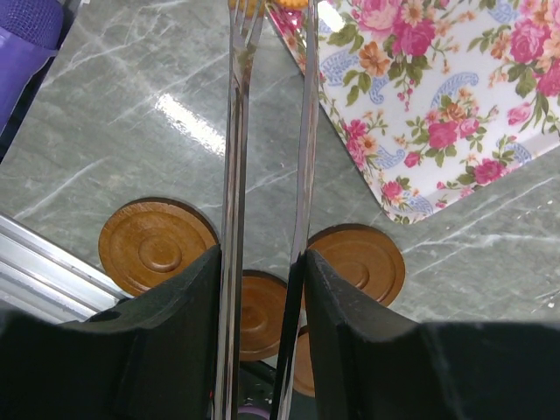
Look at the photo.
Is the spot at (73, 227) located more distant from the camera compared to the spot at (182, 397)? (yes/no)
yes
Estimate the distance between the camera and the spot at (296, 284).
roughly 14.1 cm
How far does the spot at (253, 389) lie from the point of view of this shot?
roughly 39.6 cm
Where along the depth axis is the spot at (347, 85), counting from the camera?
roughly 26.4 cm
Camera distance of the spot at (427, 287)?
roughly 35.1 cm
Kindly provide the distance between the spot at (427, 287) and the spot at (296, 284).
roughly 26.1 cm
